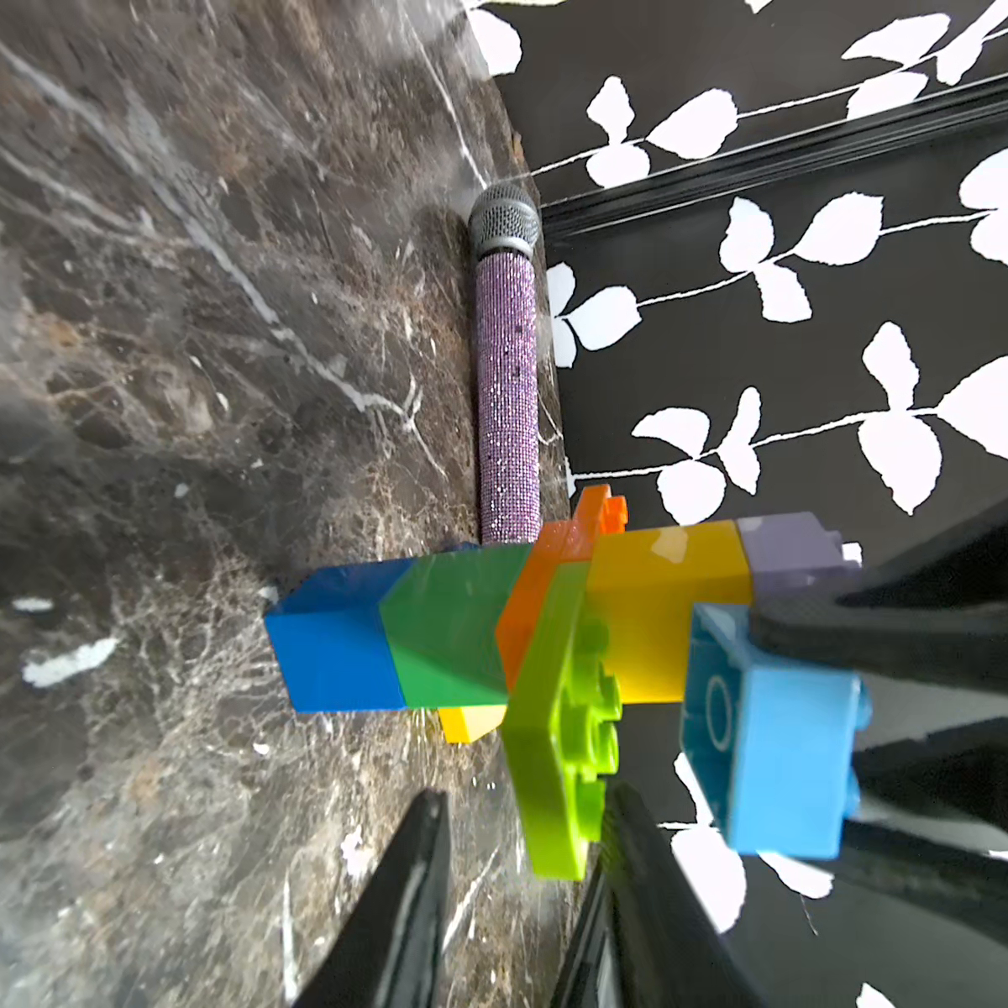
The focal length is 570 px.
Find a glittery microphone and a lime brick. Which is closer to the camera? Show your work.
Glittery microphone: pixel (510, 394), depth: about 35.5 cm
Lime brick: pixel (559, 732), depth: about 10.6 cm
Depths: 10.6 < 35.5
Closer: lime brick
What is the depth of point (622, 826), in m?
0.083
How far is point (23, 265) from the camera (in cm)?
11.5
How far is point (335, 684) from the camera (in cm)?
16.7
